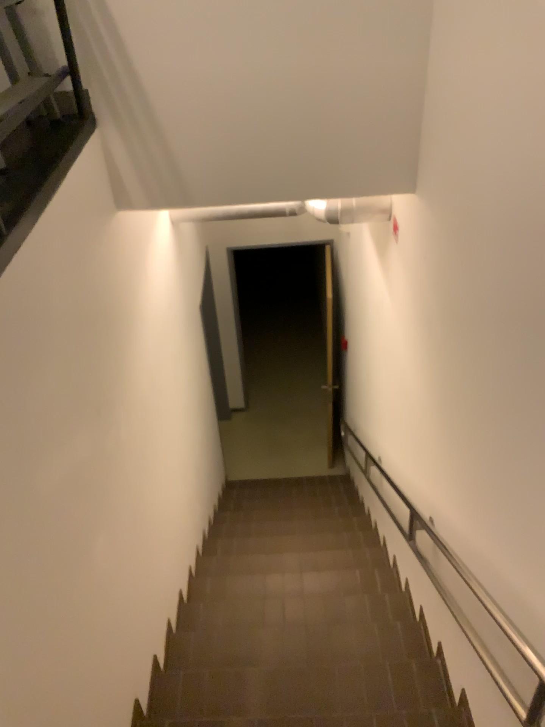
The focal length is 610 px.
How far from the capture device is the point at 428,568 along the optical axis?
254 centimetres

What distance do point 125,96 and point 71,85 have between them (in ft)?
0.74

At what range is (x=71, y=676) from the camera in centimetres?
160

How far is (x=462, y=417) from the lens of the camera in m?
1.97

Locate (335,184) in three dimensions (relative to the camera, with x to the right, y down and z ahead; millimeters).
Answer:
(250, -673, 2402)

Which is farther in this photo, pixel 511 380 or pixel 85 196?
pixel 85 196

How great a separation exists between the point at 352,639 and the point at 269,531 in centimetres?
158

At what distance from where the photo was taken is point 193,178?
94.1 inches

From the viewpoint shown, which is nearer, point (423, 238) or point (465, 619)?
point (465, 619)

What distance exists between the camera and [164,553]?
2.90 m

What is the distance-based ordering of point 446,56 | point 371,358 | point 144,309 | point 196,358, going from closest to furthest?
point 446,56
point 144,309
point 371,358
point 196,358

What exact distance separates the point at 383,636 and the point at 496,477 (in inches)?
54.5

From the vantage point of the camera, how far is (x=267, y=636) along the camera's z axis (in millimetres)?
2766

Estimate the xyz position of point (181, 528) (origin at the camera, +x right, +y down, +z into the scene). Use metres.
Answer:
(-0.49, 0.95, 3.36)

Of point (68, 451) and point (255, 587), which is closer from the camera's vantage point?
point (68, 451)

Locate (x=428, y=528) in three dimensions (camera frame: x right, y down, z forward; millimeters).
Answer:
(659, 723, 2559)

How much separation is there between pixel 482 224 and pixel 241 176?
1.06 metres

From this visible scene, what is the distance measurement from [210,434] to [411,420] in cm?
233

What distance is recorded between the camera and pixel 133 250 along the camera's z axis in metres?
2.74

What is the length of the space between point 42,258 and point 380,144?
1.36m

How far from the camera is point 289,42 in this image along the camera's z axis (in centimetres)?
211

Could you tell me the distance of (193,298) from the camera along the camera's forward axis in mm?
4559

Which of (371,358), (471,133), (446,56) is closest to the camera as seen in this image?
(471,133)
